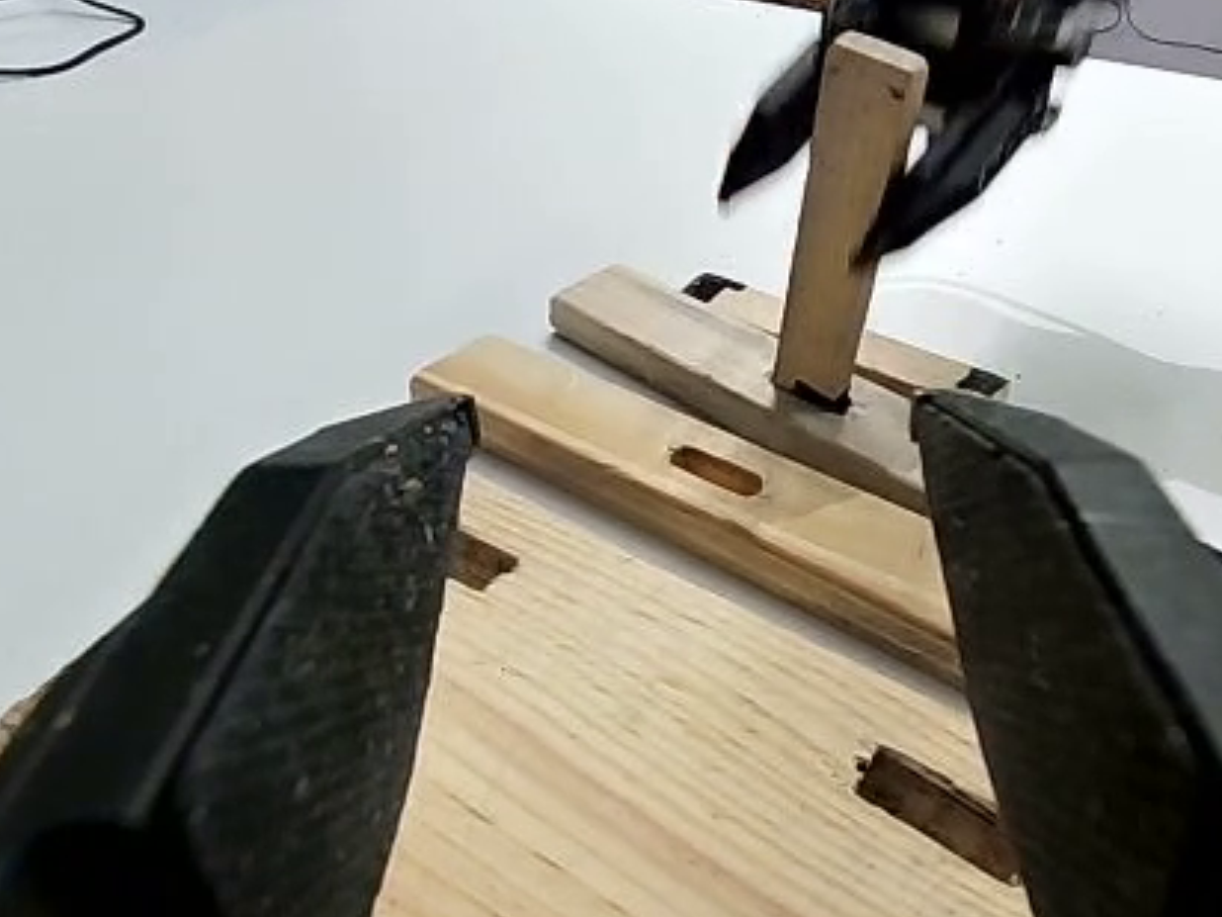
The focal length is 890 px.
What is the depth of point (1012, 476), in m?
0.074
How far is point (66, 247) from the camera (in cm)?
38.4
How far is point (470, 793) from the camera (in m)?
0.187
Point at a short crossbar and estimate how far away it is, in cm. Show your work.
Position in the image: (846, 215)
Edges: (795, 394), (882, 42)
Apparent size = sqrt((882 - 795)**2 + (394 - 42)**2) = 363 px
True size ~ 11.2 cm
Depth = focal length * true size / apparent size = 890 * 11.2 / 363 = 27.5 cm
